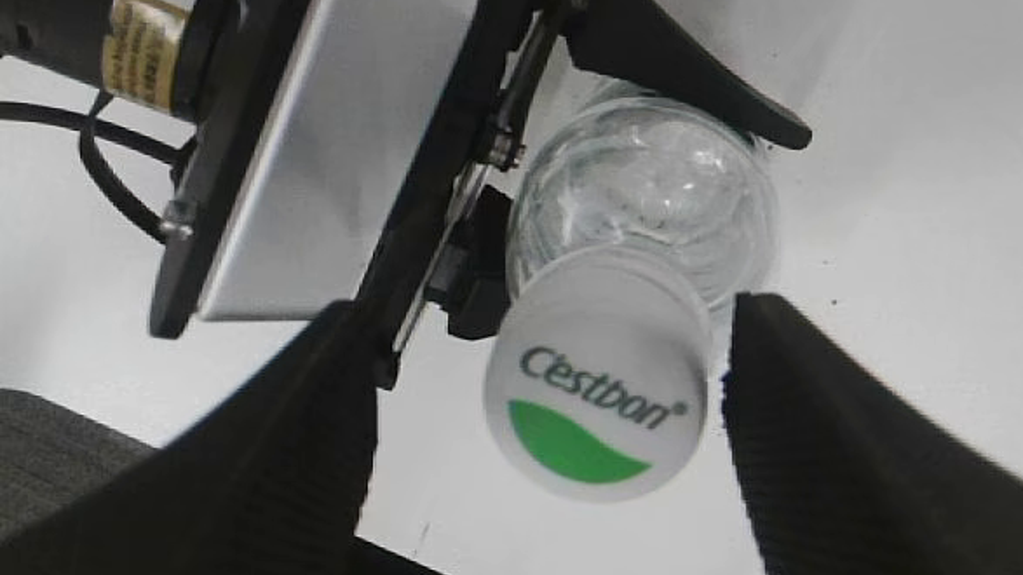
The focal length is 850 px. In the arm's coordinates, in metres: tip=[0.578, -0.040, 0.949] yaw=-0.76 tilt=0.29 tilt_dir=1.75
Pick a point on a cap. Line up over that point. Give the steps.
Cap: at (596, 398)
Where the gripper would land: (553, 361)
Gap right in the picture ≈ 0.006 m
Gap up in the picture ≈ -0.004 m
Picture right, in the arm's axes = (cos(yaw), sin(yaw)) = (cos(-0.76), sin(-0.76)) = (0.725, -0.689)
Picture up, in the arm's axes = (-sin(yaw), cos(yaw)) = (0.689, 0.725)
Move = gap right × picture right + gap up × picture up = 0.006 × (0.725, -0.689) + (-0.004) × (0.689, 0.725) = (0.002, -0.007) m
New position = tip + move = (0.578, -0.040) + (0.002, -0.007) = (0.580, -0.047) m
Length of the move = √(0.002² + (-0.007)²) = 0.007 m
Already lined up (within 0.02 m)? 0.007 < 0.02, so yes
